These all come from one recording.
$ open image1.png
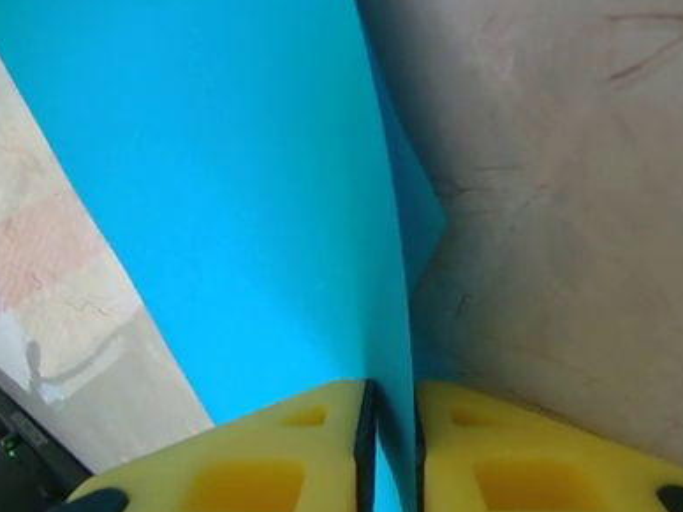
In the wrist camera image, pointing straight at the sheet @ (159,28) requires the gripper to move up.
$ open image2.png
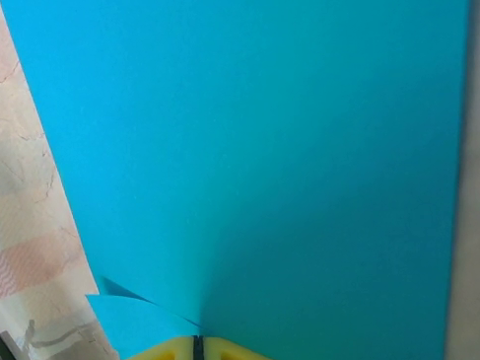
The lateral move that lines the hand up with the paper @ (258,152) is 1 cm to the right.
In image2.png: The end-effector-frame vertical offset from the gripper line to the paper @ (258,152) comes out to 5 cm up.
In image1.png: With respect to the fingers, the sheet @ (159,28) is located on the left.
